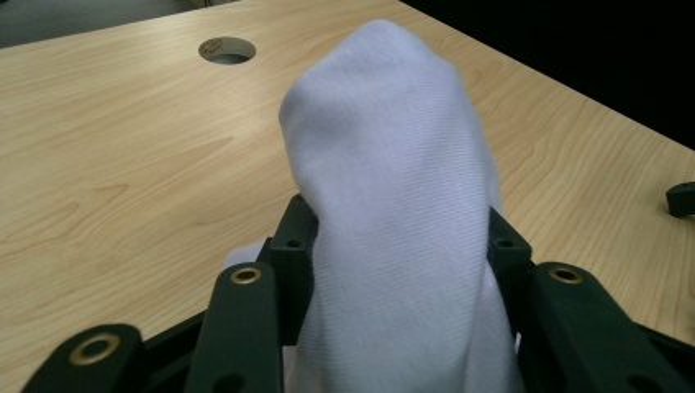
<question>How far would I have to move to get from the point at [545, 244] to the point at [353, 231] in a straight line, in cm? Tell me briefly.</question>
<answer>The distance is about 19.1 centimeters.</answer>
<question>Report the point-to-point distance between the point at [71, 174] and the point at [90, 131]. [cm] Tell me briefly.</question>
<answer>3.8 centimeters or so.</answer>
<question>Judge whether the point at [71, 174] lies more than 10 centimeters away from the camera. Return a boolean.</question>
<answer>True</answer>
